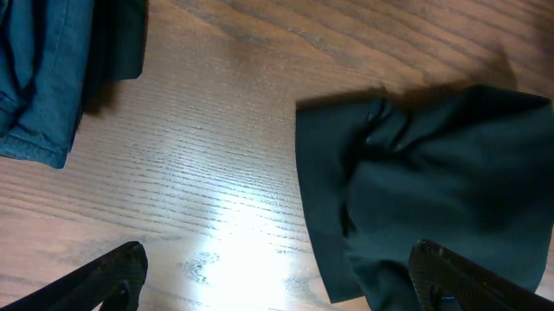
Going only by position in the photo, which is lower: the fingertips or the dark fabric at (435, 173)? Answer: The fingertips.
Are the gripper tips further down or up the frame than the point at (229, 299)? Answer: Up.
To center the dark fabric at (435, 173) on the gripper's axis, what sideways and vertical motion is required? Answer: Right 12.8 cm and down 4.0 cm.
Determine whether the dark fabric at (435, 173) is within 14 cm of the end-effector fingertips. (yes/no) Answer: No.
